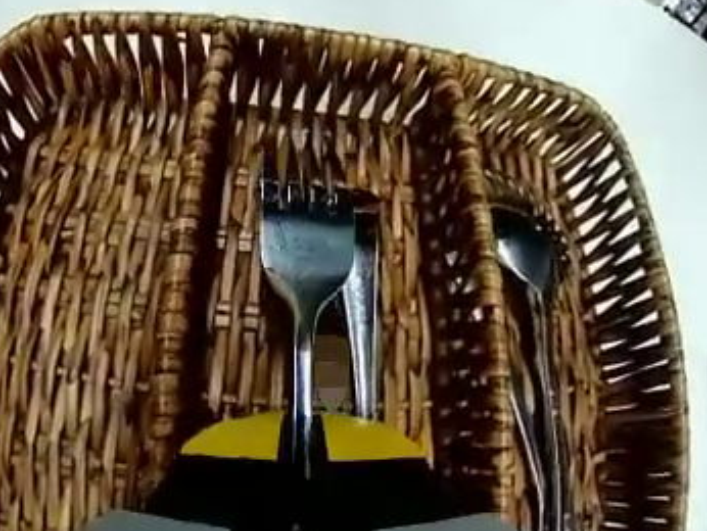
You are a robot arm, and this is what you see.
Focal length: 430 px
distance from camera to the surface at <121, 23>: 116 mm
the surface at <86, 456> observed depth: 107 mm
the surface at <131, 94> z distance from camera: 149 mm
viewer distance to the surface at <330, 209>: 131 mm
the surface at <133, 519> depth: 57 mm
